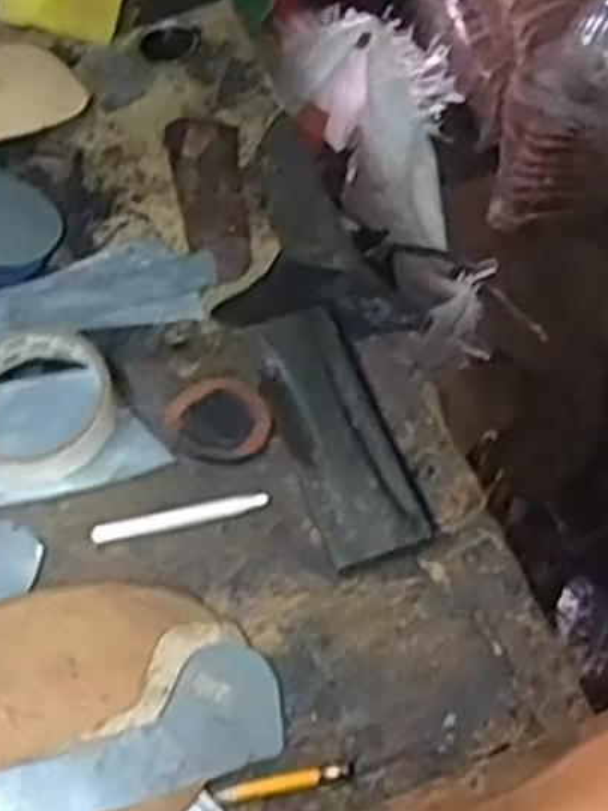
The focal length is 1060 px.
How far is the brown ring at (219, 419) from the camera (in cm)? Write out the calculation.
Edge pixels: (163, 420), (274, 420)
Real size: about 6.0 cm
Size in the image = 274 - 163 = 111 px
Distance = focal length * real size / size in the image = 1060 * 6.0 / 111 = 57.3 cm
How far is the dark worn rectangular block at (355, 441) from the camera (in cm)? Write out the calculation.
Edge pixels: (277, 319), (391, 556)
Real size: about 14.1 cm
Size in the image = sqrt((391 - 277)^2 + (556 - 319)^2) = 263 px
Distance = focal length * real size / size in the image = 1060 * 14.1 / 263 = 56.8 cm
